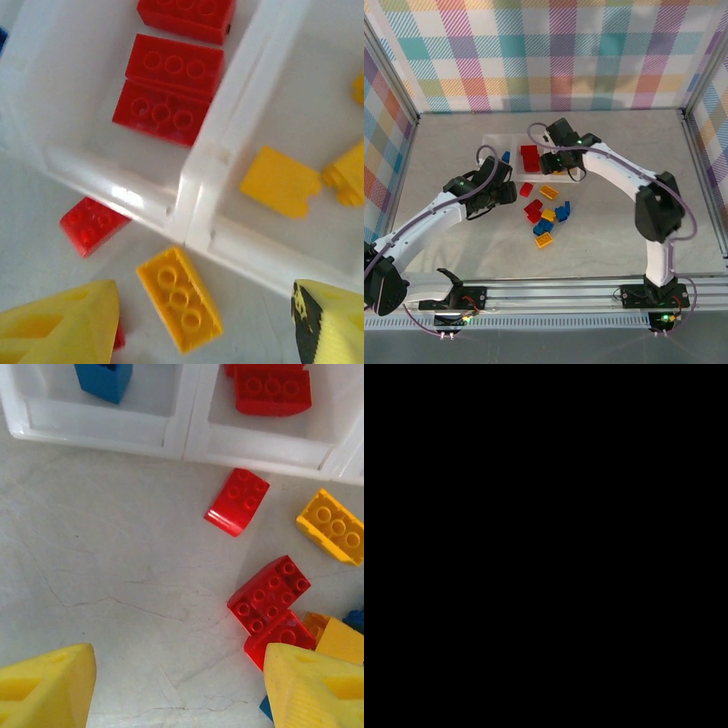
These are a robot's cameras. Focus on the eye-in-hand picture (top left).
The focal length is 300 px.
[request] real length of the loose yellow brick at (180,299)? Tell me briefly.
[reply] That's around 64 mm.
[request] Am I right that the loose yellow brick at (180,299) is wider than 20 mm? Reply YES or NO.
[reply] YES
[request] depth of the loose yellow brick at (180,299)
Tell me briefly.
[reply] 198 mm from the camera.
